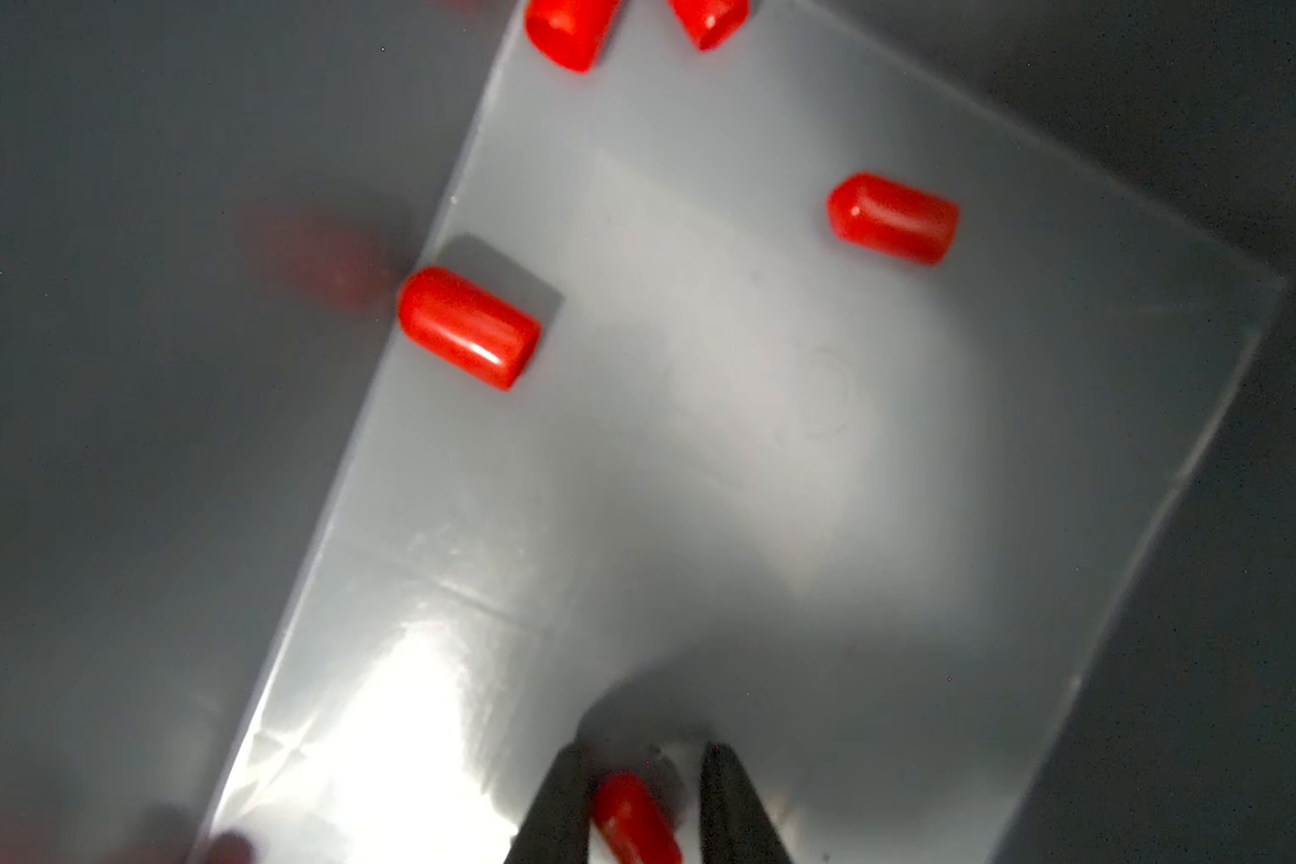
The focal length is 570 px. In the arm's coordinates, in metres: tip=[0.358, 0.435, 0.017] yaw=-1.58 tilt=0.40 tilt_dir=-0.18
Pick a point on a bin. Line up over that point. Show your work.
Bin: at (741, 442)
Spot straight below the gripper: (655, 779)
Offset right in the picture ≈ 0.014 m
Offset up in the picture ≈ 0.053 m
Picture right, in the arm's axes = (cos(yaw), sin(yaw)) = (cos(-1.58), sin(-1.58)) = (-0.009, -1.000)
Picture up, in the arm's axes = (-sin(yaw), cos(yaw)) = (1.000, -0.009)
Move = offset right * picture right + offset up * picture up = 0.014 * (-0.009, -1.000) + 0.053 * (1.000, -0.009) = (0.053, -0.014) m
Target = tip + move = (0.358, 0.435) + (0.053, -0.014) = (0.411, 0.421) m
Distance to move = sqrt(0.053^2 + (-0.014)^2) = 0.055 m
Lined up before the move (within 0.02 m)? 0.055 >= 0.02, so no
